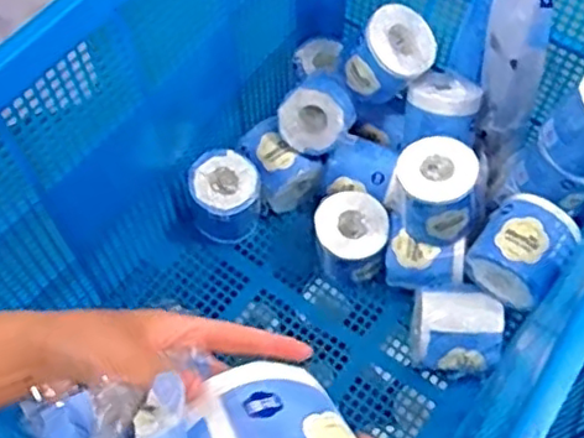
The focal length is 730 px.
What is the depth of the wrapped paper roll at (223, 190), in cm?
109.2
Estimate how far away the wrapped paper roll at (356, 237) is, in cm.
106.2
